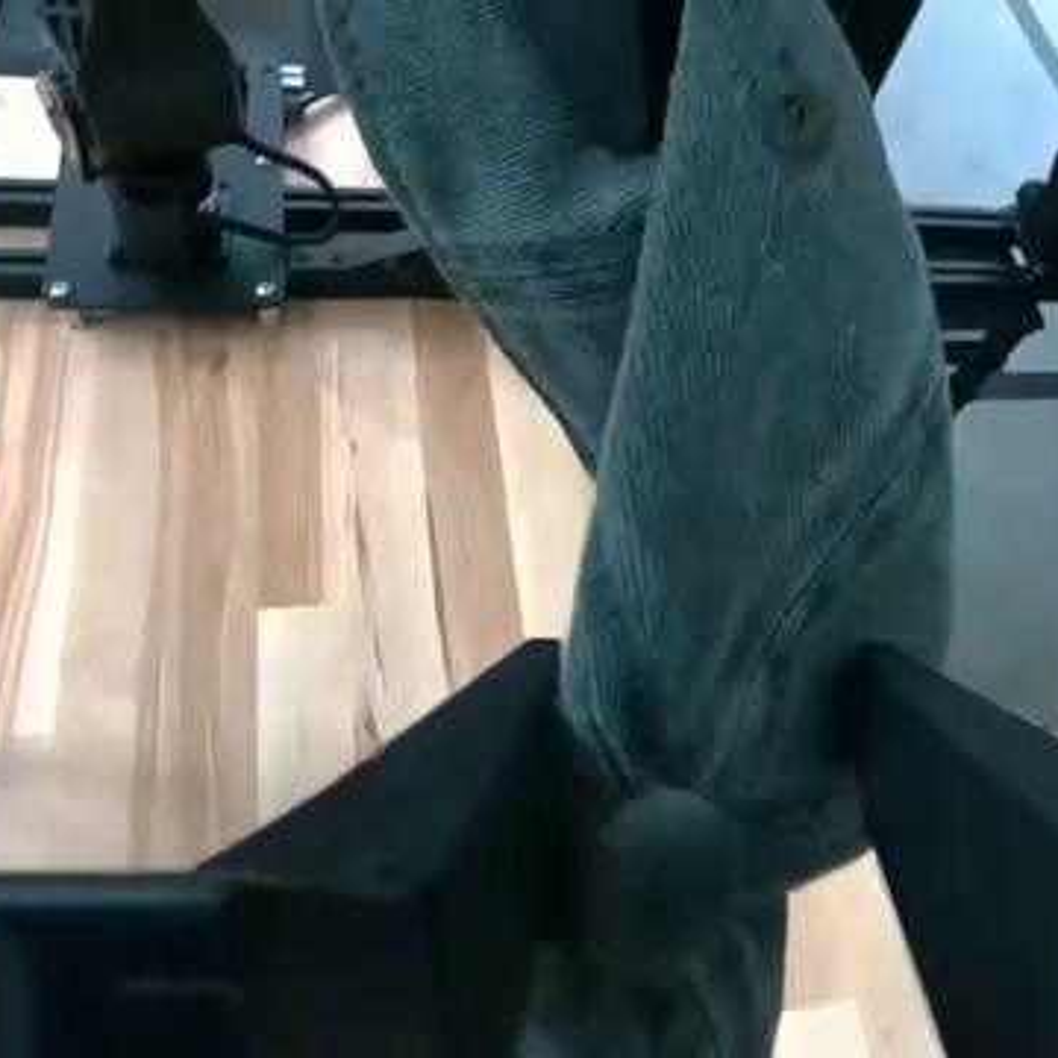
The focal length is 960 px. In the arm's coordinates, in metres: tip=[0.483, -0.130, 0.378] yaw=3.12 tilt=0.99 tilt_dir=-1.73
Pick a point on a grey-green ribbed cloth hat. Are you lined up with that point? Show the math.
Grey-green ribbed cloth hat: at (753, 412)
Spot straight below the gripper: (714, 703)
Offset right in the image ≈ -0.003 m
Offset up in the image ≈ 0.017 m
Image right, in the arm's axes = (cos(yaw), sin(yaw)) = (cos(3.12), sin(3.12)) = (-1.000, 0.022)
Image up, in the arm's axes = (-sin(yaw), cos(yaw)) = (-0.022, -1.000)
Move = offset right × image right + offset up × image up = -0.003 × (-1.000, 0.022) + 0.017 × (-0.022, -1.000) = (0.003, -0.017) m
Target = tip + move = (0.483, -0.130) + (0.003, -0.017) = (0.486, -0.147) m
Length of the move = √(0.003² + (-0.017)²) = 0.017 m
Lined up (within 0.02 m)? 0.017 < 0.02, so yes
